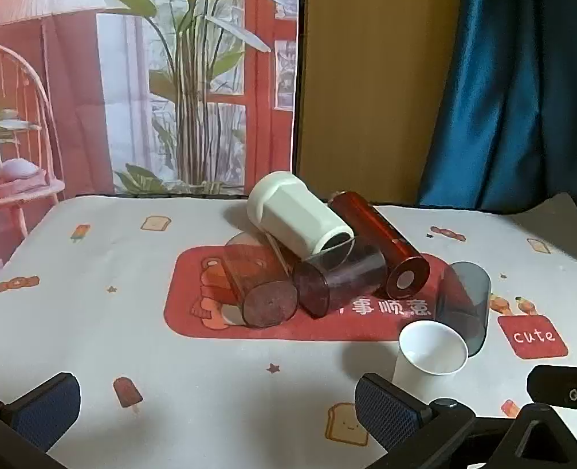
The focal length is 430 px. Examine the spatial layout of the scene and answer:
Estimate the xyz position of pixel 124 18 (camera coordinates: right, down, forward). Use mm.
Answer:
(-284, -409, 682)

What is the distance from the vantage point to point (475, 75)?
2.029 feet

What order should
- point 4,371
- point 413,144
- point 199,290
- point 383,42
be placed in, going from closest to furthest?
point 4,371
point 199,290
point 383,42
point 413,144

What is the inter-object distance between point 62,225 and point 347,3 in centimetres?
59.5

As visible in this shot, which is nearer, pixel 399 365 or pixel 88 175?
pixel 399 365

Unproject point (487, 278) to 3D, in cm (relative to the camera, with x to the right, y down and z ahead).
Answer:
(22.9, 4.4, 45.2)

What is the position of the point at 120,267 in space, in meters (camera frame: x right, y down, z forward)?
(-0.212, 0.040, 0.514)

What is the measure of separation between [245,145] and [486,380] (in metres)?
0.617

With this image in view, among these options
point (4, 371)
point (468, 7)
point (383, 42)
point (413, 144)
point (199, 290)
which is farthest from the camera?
point (413, 144)

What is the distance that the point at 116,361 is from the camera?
379 millimetres

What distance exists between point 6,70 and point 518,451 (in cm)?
92.0

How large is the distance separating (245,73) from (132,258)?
0.420 metres

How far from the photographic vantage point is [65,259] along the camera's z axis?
0.521 m

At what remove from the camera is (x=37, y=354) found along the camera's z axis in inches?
14.58

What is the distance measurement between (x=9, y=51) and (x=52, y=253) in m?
0.462

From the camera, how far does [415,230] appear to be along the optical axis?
654 millimetres

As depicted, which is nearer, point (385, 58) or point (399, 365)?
point (399, 365)

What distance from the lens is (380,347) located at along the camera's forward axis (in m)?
0.429

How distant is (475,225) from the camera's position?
693 millimetres

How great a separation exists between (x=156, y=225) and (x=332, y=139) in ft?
1.205

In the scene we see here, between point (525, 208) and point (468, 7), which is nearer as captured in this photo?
point (468, 7)

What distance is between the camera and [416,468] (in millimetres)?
69

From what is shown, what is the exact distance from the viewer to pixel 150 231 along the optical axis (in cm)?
59.6
